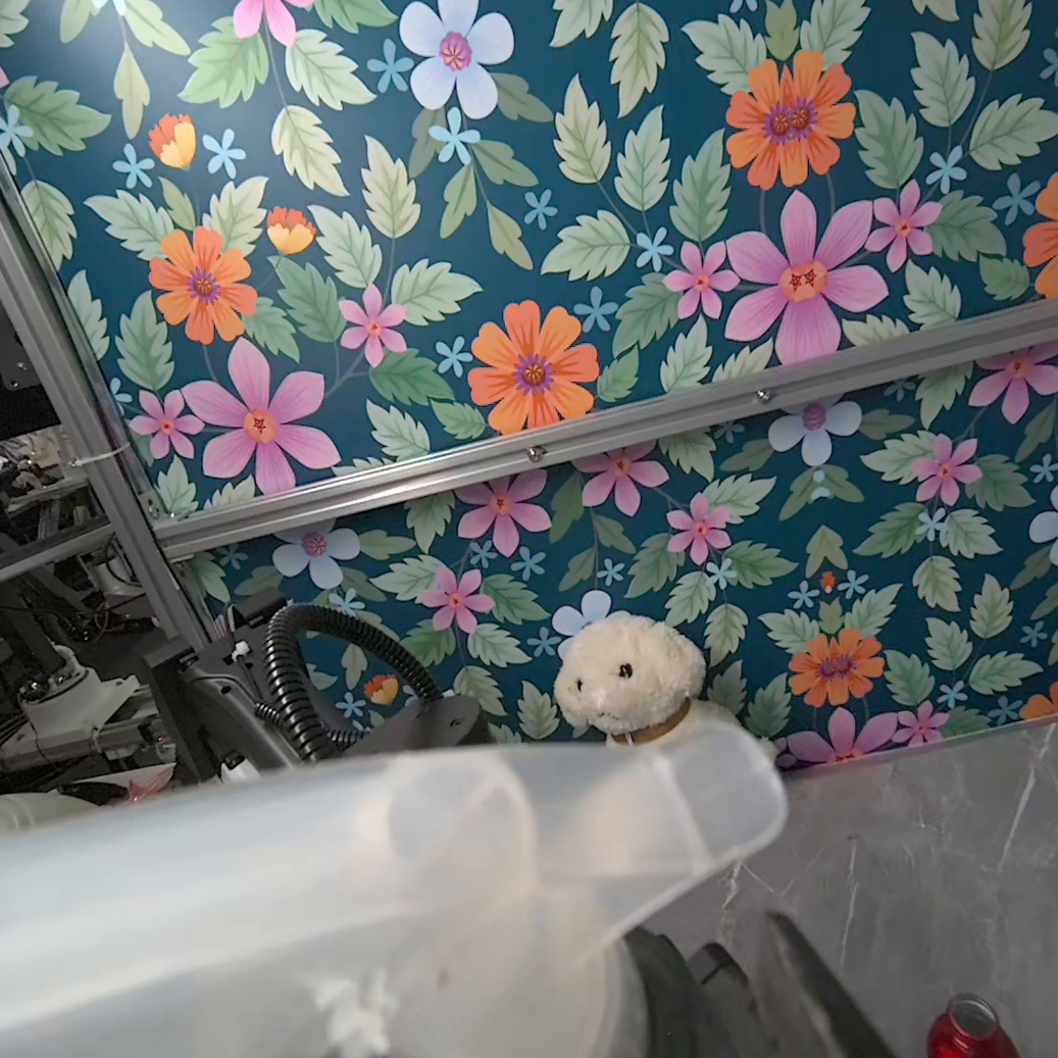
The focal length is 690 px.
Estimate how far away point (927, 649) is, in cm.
74.0
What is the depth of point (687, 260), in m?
0.595
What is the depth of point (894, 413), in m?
0.649
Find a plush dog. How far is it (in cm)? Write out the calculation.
Position in the image: (634, 666)
Edges: (555, 694), (703, 663)
Apparent span = sqrt((703 - 555)**2 + (694 - 663)**2) = 151 px
Physical span ~ 15.2 cm
Distance from the camera = focal length * physical span / apparent span = 690 * 15.2 / 151 = 69.5 cm
